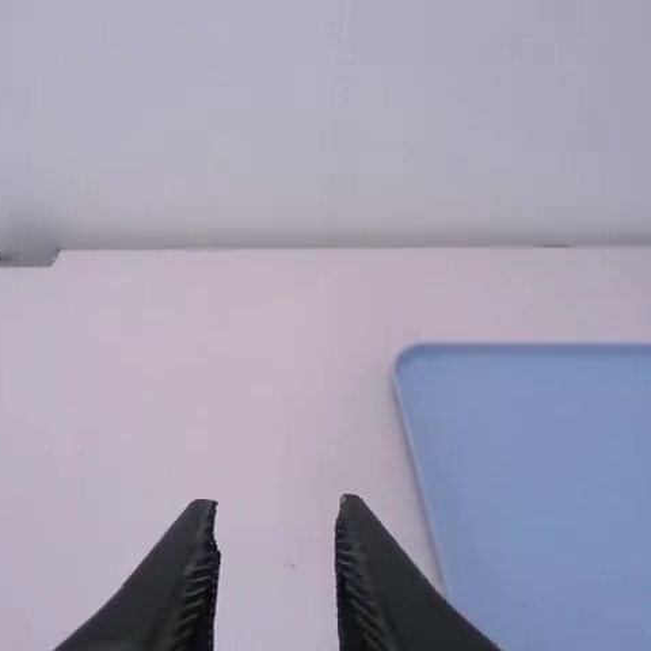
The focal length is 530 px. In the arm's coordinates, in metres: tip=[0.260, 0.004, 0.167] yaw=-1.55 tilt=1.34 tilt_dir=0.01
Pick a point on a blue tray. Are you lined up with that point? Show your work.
Blue tray: pixel (558, 463)
Spot straight below the gripper: below the picture
Offset right in the picture ≈ 0.194 m
Offset up in the picture ≈ 0.170 m
Picture right, in the arm's axes = (cos(yaw), sin(yaw)) = (cos(-1.55), sin(-1.55)) = (0.021, -1.000)
Picture up, in the arm's axes = (-sin(yaw), cos(yaw)) = (1.000, 0.021)
Move = offset right × picture right + offset up × picture up = 0.194 × (0.021, -1.000) + 0.170 × (1.000, 0.021) = (0.174, -0.190) m
Goal = tip + move = (0.260, 0.004) + (0.174, -0.190) = (0.434, -0.186) m
Distance to move = √(0.174² + (-0.190)²) = 0.258 m
Lined up (within 0.02 m)? 0.258 ≥ 0.02, so no
